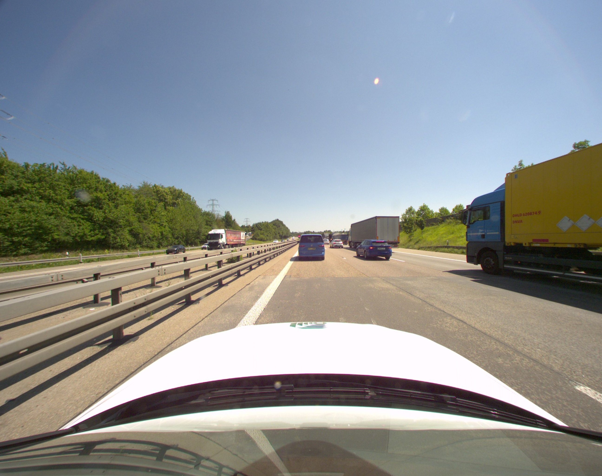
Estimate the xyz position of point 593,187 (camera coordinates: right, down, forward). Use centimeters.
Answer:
(774, -131, 604)

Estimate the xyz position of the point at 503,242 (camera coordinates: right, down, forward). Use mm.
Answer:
(7788, 225, 8829)

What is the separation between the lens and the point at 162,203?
64.6 m

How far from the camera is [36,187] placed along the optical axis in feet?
85.4

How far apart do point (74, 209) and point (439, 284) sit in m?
41.9

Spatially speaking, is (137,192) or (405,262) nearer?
(405,262)

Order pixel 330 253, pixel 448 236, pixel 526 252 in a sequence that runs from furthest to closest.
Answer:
pixel 448 236 > pixel 330 253 > pixel 526 252

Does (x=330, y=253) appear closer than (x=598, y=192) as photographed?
No

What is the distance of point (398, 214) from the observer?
24.3 metres

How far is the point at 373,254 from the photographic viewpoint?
1526 centimetres

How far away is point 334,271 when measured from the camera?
10.4 m

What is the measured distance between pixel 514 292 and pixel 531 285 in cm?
157

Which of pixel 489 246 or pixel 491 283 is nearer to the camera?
pixel 491 283

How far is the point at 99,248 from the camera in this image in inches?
1317

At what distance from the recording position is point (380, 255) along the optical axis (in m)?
15.4

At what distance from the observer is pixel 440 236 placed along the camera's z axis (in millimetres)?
34593

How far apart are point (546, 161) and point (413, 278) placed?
5.50 metres

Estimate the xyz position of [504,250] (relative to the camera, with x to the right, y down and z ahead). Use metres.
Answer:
(7.77, 0.53, 8.80)

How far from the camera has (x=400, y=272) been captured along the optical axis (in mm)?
9936

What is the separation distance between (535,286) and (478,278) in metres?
1.68

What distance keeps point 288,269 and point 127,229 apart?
41.6m

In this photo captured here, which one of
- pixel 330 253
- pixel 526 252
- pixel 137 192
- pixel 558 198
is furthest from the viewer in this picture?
pixel 137 192

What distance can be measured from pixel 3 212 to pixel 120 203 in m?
16.5
